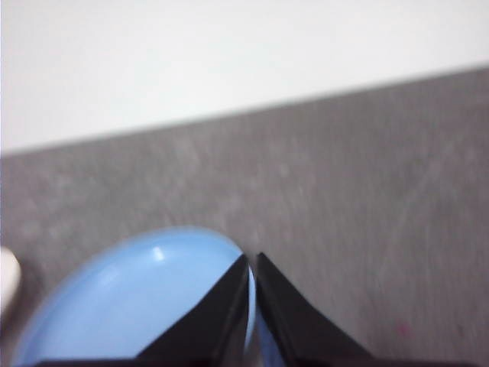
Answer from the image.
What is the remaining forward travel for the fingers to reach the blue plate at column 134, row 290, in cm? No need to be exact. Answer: 17 cm
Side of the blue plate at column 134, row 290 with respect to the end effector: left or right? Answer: left
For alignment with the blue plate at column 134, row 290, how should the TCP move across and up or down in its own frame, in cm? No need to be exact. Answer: left: 11 cm, down: 15 cm
